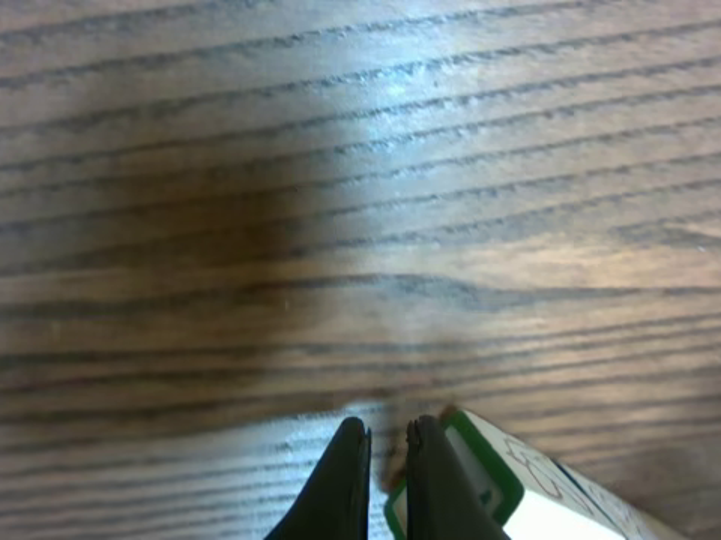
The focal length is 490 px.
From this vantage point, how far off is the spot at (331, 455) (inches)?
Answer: approximately 3.0 inches
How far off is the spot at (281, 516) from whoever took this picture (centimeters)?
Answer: approximately 11.1 centimeters
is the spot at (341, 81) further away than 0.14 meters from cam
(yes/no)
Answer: no
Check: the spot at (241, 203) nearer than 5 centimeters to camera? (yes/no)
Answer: no
